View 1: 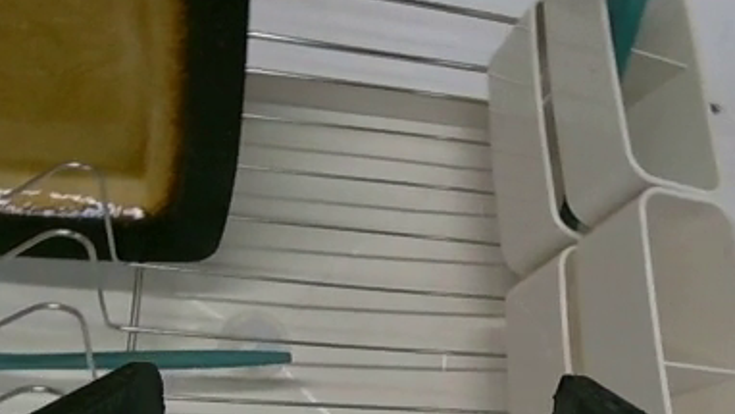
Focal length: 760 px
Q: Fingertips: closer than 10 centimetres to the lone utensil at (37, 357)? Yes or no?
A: No
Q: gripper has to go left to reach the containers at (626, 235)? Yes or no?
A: No
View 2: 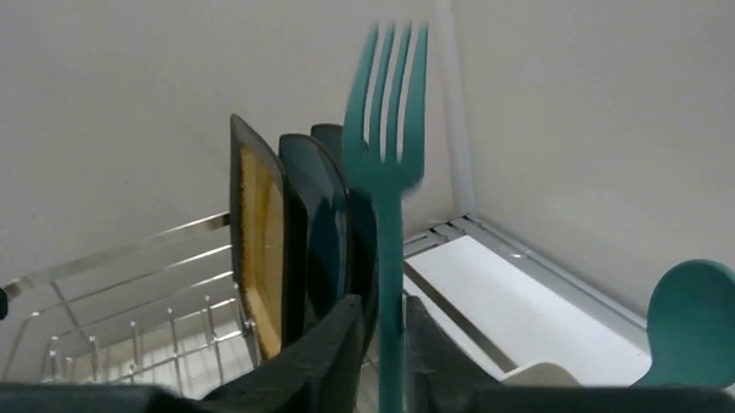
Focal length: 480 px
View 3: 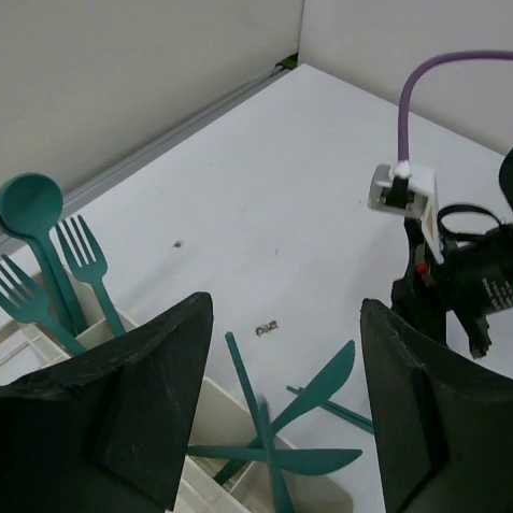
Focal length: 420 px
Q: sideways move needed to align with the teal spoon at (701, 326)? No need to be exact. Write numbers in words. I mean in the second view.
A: Right by ten centimetres
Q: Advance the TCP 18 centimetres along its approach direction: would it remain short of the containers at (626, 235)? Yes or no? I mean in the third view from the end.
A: No
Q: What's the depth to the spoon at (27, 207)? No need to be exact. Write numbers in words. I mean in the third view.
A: Twenty-nine centimetres
